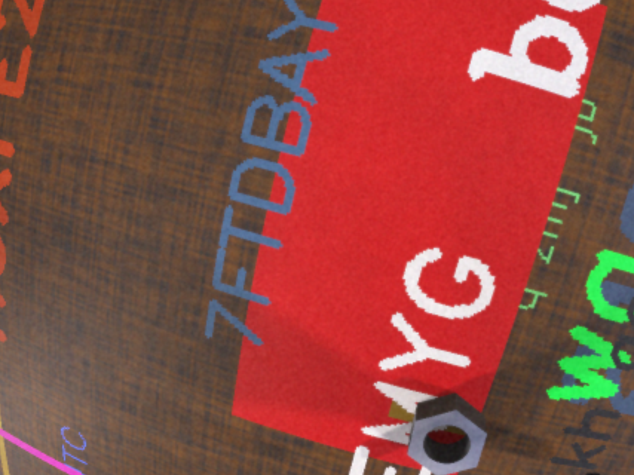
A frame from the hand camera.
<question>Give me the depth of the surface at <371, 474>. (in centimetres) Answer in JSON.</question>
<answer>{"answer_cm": 14.6}</answer>
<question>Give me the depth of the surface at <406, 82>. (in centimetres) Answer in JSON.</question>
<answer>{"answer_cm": 12.3}</answer>
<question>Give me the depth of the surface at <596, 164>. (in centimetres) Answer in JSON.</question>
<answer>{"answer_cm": 11.5}</answer>
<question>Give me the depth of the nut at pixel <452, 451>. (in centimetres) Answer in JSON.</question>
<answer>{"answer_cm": 13.3}</answer>
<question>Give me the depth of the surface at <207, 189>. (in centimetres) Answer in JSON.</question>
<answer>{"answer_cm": 14.0}</answer>
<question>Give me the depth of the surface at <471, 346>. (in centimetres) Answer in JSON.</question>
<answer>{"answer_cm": 13.1}</answer>
